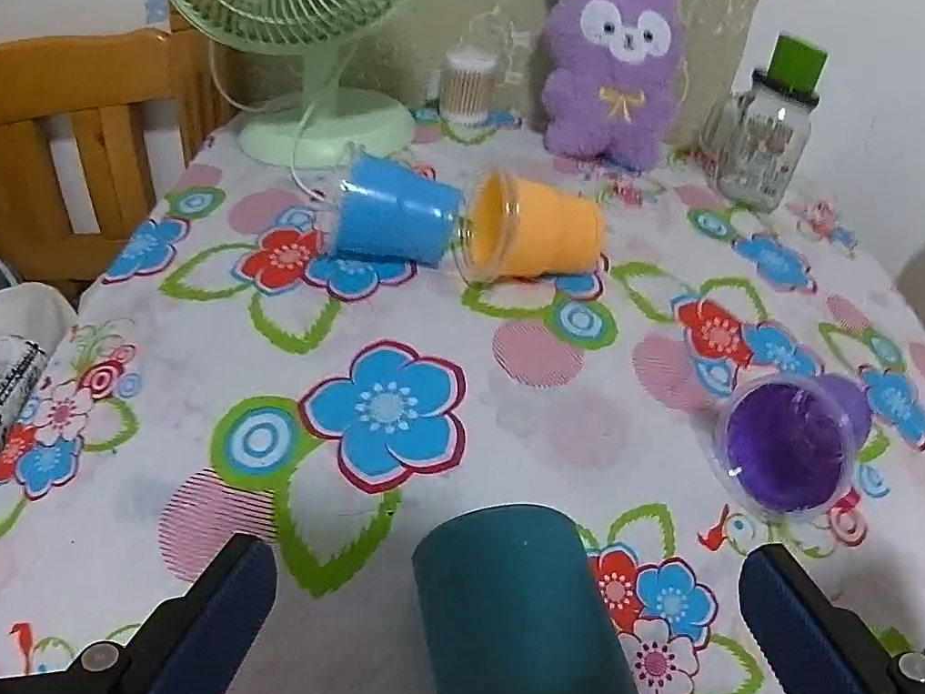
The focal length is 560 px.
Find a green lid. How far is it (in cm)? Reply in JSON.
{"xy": [799, 62], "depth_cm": 41.3}
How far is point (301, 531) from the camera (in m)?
0.23
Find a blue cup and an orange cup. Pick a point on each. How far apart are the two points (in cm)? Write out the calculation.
Blue cup: pixel (389, 210), depth ≈ 32.6 cm
Orange cup: pixel (521, 226), depth ≈ 32.0 cm
Gap in the image plane ≈ 8.1 cm
Depth gap = 32.6 - 32.0 = 0.6 cm
Total distance = sqrt(gap in the image plane^2 + depth gap^2) = sqrt(8.1^2 + 0.6^2) = 8.1 cm
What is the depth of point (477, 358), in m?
0.32
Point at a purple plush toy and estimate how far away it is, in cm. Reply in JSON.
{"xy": [612, 34], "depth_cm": 45.2}
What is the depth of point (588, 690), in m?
0.15
